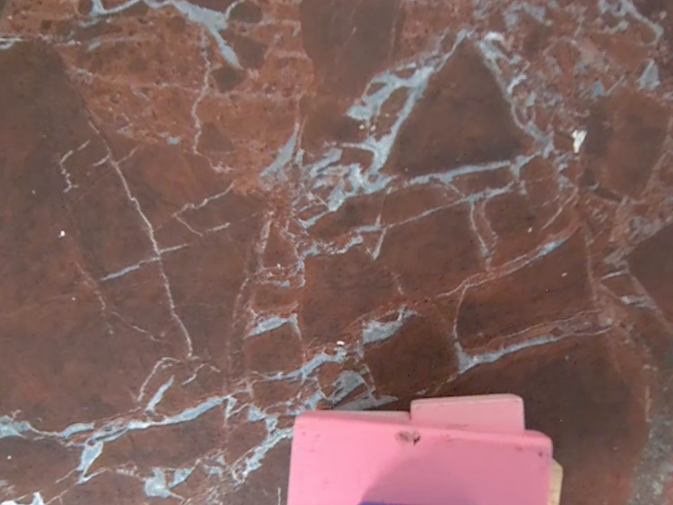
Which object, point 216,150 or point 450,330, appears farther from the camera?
point 216,150

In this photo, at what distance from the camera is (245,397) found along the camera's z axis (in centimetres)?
17.1

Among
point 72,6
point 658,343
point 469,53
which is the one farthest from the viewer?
point 72,6

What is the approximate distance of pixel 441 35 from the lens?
0.592 feet

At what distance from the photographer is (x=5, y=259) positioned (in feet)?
0.62

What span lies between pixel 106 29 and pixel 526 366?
169 mm

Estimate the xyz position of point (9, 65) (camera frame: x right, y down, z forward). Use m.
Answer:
(-0.103, -0.054, 0.200)

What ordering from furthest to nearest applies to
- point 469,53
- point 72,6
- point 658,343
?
point 72,6 > point 469,53 > point 658,343

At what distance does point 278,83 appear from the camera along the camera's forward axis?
0.610ft

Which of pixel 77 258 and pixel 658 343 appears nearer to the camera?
pixel 658 343

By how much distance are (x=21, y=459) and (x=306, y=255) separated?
0.11 meters

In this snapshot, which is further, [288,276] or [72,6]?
[72,6]

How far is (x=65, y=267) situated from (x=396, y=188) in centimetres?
10.8

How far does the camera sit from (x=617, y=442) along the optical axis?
0.15m

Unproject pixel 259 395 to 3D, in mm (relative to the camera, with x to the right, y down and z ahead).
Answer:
(-24, 43, 170)

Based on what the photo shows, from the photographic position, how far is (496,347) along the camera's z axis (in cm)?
16.1

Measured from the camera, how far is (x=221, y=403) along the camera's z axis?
0.17 m

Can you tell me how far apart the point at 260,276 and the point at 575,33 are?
0.12 m

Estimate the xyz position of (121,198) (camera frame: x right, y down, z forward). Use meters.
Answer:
(-0.067, -0.014, 0.187)

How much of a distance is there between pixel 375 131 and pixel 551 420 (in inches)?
4.03

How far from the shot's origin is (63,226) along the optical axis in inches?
7.43

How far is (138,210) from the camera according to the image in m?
0.19

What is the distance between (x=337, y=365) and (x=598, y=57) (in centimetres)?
12.4
